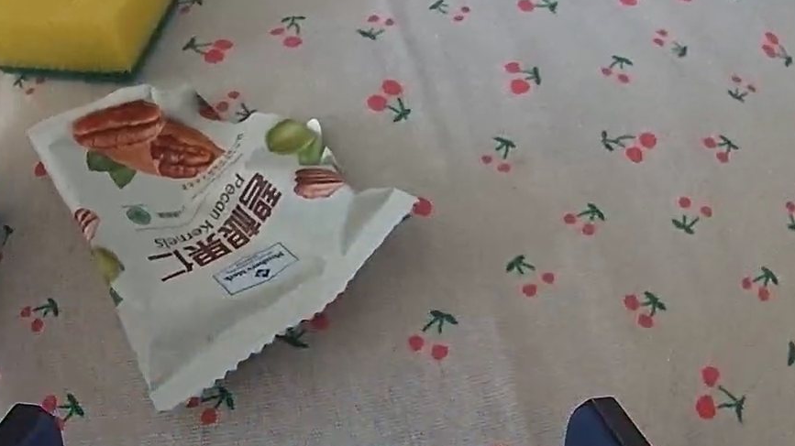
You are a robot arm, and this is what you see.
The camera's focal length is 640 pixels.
Operator: Would a gripper entering from the right border of the photo reach the torn white snack wrapper at (223, 233) sooner than one entering from the left border?
1) no
2) yes
Robot: 1
Operator: To slide the torn white snack wrapper at (223, 233) toward the centre of the photo, which side of it should you push on, right or left?
1) left
2) right
Robot: 1
